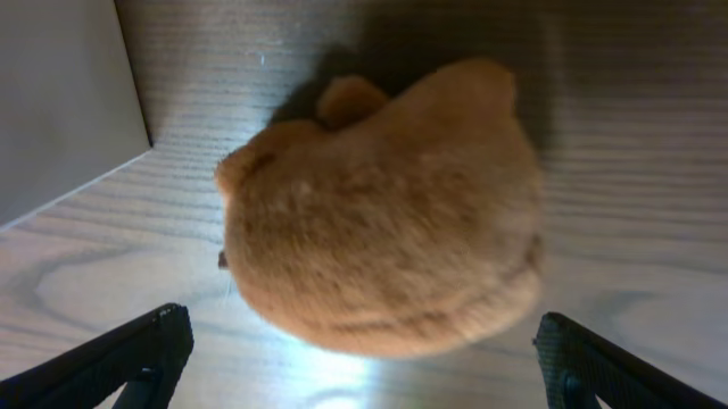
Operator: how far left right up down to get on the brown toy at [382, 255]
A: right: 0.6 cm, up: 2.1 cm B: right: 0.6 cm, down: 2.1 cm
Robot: A: right: 0.6 cm, up: 2.1 cm
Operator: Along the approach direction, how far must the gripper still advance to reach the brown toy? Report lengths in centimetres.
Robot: 0.6 cm
